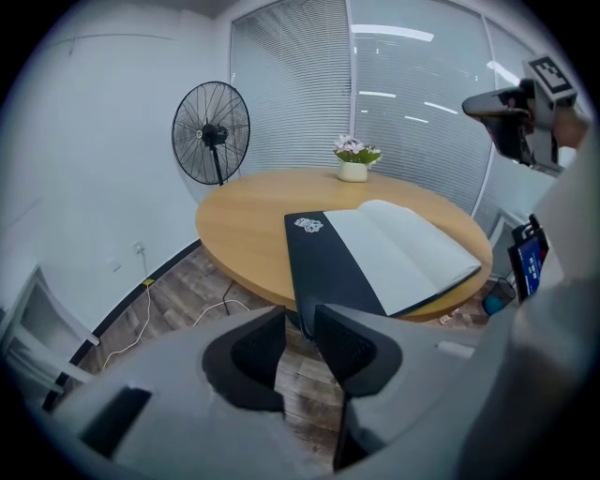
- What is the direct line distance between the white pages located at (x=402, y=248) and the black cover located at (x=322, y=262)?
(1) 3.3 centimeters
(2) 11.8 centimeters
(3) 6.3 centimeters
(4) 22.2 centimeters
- 2
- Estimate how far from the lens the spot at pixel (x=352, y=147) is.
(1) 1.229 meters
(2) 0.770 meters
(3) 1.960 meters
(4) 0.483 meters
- 4
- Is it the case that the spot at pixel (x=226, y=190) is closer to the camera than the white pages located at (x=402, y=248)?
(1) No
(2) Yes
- 1
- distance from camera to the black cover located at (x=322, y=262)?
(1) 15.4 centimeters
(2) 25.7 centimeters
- 1
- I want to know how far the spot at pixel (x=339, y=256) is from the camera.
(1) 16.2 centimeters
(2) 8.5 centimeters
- 1
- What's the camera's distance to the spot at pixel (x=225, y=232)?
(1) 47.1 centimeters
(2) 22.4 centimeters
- 2
